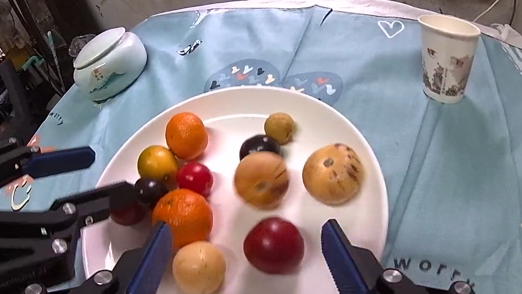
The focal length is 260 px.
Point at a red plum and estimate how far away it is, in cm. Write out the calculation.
Pixel: (273, 245)
Endpoints: (262, 272), (287, 220)
Size in the image = sqrt((287 - 262)^2 + (272 - 220)^2) = 58 px
Actual size ≈ 3.6 cm
Distance = focal length * actual size / size in the image = 260 * 3.6 / 58 = 16.1 cm
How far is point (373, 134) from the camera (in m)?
0.223
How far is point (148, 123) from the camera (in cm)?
26.5
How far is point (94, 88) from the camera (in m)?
0.356
